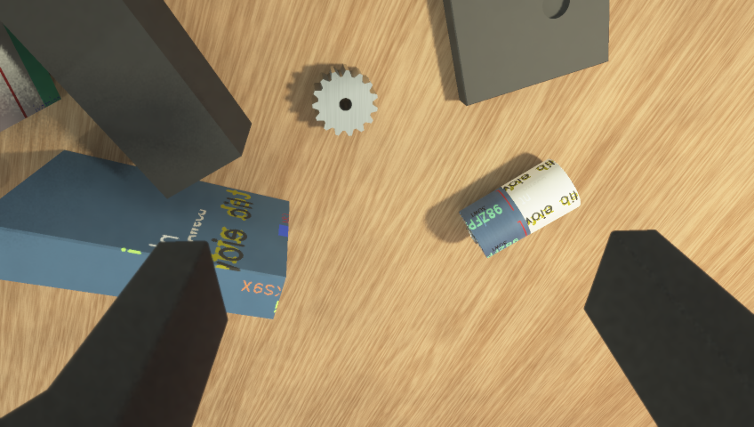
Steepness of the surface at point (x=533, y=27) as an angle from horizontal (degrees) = 0
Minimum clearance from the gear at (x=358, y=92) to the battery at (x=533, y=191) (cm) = 7.9
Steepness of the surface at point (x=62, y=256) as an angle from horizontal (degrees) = 0
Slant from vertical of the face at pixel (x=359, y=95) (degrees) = 90
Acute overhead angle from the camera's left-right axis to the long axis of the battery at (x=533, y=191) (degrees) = 31
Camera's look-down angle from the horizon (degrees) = 59
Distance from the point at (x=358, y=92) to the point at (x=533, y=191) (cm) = 11.1
